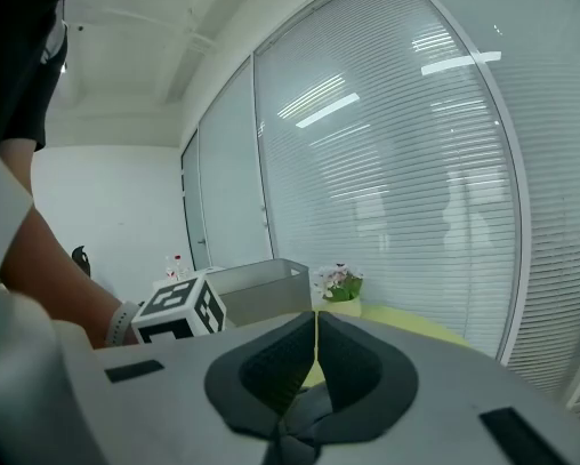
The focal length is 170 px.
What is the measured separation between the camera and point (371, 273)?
61.9 cm

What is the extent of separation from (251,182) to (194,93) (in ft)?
6.649

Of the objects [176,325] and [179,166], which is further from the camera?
[179,166]

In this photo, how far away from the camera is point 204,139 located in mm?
1587

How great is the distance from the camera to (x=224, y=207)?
1373 millimetres

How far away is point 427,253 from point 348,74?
2.534 feet

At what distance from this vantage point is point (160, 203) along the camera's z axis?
221.3cm

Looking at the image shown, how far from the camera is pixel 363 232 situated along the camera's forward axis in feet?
2.041

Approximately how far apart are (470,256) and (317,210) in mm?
612

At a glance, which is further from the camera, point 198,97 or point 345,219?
point 198,97

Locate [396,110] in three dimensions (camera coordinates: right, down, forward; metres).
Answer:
(0.359, -0.428, 0.446)

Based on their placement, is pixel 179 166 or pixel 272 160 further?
pixel 179 166

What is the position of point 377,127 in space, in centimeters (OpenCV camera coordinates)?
(30.8, -38.4, 51.0)

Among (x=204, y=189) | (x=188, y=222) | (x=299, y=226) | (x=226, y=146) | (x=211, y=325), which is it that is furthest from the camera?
(x=188, y=222)

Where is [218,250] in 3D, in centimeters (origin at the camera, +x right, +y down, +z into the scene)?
(-66.6, 17.1, 157.8)

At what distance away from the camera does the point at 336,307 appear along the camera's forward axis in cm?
56.4

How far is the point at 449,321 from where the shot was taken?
41.5 cm

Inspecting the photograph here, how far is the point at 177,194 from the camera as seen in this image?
2.366m

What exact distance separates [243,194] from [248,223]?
195 mm

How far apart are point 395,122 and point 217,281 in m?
0.829

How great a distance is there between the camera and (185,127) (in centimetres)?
206.8

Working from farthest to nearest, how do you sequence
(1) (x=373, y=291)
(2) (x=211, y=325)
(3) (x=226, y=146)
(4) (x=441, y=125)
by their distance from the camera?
(3) (x=226, y=146) > (1) (x=373, y=291) > (4) (x=441, y=125) > (2) (x=211, y=325)

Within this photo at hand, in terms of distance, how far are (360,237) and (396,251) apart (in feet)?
0.496
